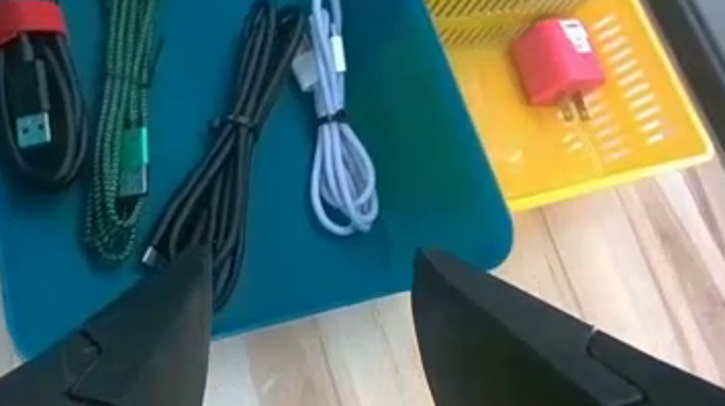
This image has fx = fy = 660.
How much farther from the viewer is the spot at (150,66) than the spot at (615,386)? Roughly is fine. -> 21 cm.
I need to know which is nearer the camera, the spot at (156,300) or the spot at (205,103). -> The spot at (156,300).
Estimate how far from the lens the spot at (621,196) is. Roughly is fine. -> 42 cm.
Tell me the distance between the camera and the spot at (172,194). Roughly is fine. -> 27 cm.
